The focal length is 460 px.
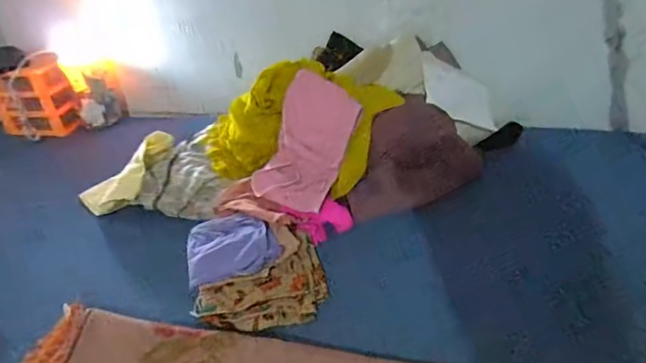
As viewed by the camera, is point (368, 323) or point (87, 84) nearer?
point (368, 323)

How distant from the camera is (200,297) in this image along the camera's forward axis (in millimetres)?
634

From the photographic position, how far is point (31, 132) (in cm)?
106.9

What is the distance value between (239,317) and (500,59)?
0.85 meters

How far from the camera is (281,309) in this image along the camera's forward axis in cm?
59.6

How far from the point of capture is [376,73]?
2.641ft

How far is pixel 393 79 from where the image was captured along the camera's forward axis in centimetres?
79.4

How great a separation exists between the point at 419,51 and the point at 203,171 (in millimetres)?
427

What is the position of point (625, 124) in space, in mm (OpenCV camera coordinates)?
(596, -111, 898)

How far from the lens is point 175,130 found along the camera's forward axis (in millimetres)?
1176

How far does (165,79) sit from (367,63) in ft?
1.79

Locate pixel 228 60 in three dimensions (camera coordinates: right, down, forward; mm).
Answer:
(-214, -272, 1029)

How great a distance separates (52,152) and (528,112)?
3.768 ft

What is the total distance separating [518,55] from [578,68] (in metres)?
0.14

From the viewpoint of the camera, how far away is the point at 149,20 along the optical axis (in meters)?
1.03

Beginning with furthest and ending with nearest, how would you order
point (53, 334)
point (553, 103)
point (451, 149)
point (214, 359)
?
point (553, 103), point (451, 149), point (53, 334), point (214, 359)

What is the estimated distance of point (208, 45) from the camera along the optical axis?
102.7 centimetres

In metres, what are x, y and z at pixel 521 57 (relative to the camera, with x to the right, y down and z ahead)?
(0.450, -0.280, 1.033)

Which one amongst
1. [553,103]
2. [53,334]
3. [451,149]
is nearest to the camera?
[53,334]

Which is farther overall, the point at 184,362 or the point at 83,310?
the point at 83,310

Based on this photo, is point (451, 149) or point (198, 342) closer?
point (198, 342)

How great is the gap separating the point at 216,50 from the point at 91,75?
0.31 meters

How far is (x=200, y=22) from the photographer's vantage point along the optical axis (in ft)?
3.30
